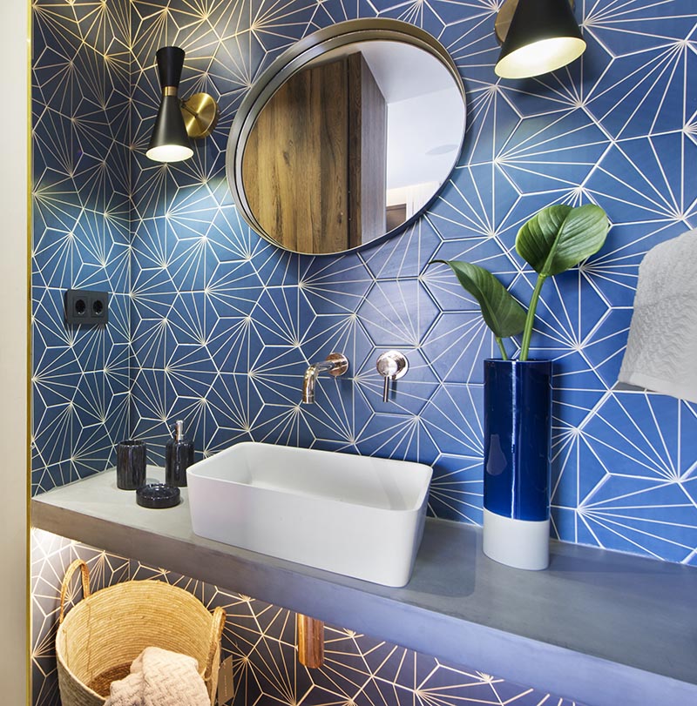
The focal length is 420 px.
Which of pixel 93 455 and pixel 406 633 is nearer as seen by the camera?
pixel 406 633

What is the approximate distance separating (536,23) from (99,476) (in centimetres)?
155

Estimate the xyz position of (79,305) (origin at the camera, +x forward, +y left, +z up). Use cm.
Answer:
(123, 78, 14)

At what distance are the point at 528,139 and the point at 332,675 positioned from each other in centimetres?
136

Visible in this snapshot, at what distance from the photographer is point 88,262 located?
4.12 ft

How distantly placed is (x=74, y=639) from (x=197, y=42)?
170cm

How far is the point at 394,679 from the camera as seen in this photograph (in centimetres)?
101

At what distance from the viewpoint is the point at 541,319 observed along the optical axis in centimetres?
92

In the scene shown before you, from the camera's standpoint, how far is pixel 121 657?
118 cm

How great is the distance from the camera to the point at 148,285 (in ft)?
4.48

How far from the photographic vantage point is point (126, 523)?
3.12 feet

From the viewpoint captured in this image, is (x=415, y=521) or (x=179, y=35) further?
(x=179, y=35)

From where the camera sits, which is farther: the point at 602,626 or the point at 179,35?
the point at 179,35

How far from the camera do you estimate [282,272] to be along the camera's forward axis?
3.84ft

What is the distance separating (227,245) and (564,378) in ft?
3.12

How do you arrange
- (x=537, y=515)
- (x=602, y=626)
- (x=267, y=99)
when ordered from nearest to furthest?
(x=602, y=626)
(x=537, y=515)
(x=267, y=99)

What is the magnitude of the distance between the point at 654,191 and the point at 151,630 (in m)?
1.65

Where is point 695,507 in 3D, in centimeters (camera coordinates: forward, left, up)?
(80, -65, -29)

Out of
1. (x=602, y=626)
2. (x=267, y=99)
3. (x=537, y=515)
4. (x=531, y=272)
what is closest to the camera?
(x=602, y=626)

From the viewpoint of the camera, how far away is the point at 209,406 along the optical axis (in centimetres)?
127

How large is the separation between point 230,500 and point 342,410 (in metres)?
0.38

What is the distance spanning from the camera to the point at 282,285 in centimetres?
117

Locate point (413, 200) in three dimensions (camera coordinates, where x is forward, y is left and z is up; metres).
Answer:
(1.03, -0.16, 0.37)
